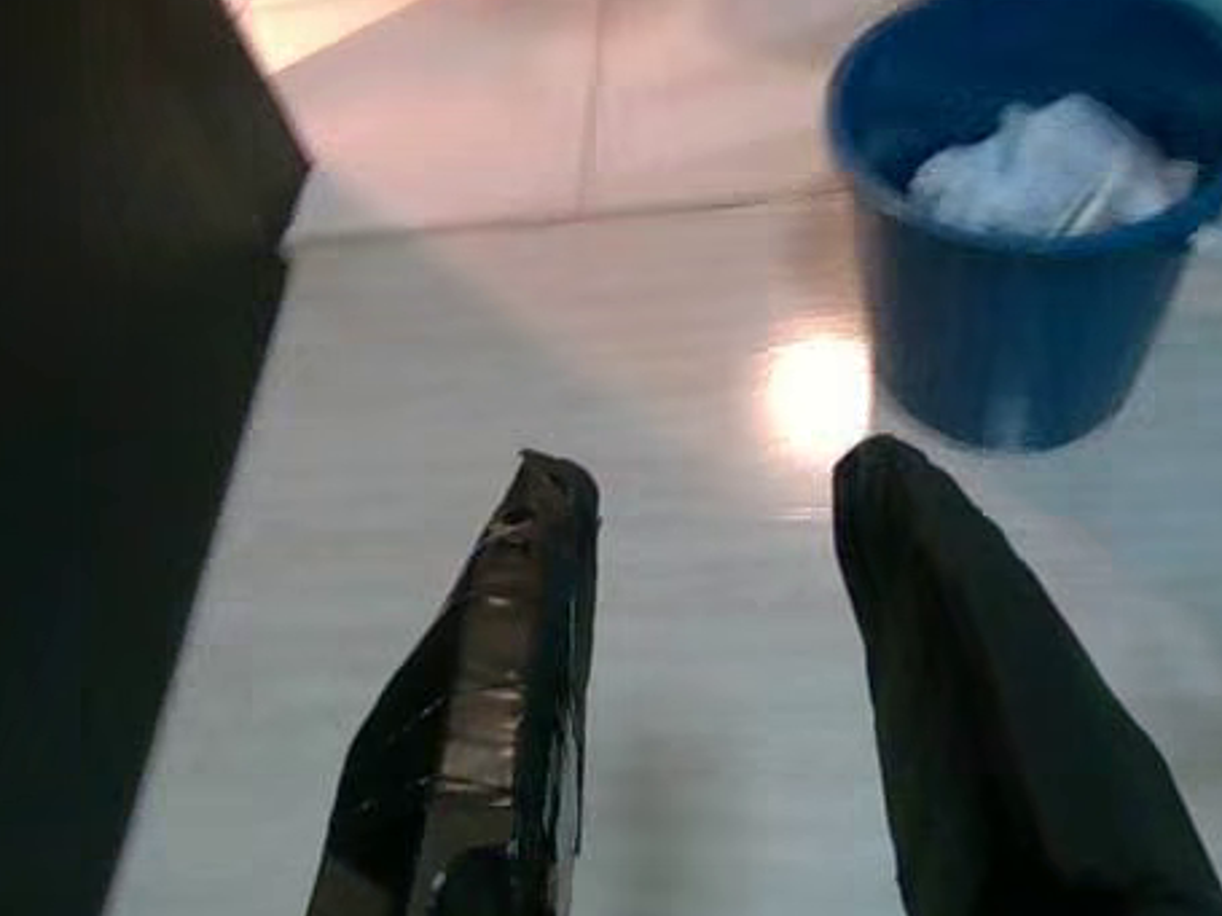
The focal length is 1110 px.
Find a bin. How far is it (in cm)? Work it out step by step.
Position in the image: (1040, 366)
Opposite edges: (831, 84), (1177, 280)
Size in the image = √((1177 - 831)² + (280 - 84)²) = 398 px
Physical size ≈ 26.8 cm
Depth = focal length · physical size / size in the image = 1110 · 26.8 / 398 = 74.7 cm
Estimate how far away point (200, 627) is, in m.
0.910
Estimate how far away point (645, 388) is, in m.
0.983
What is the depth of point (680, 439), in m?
0.945
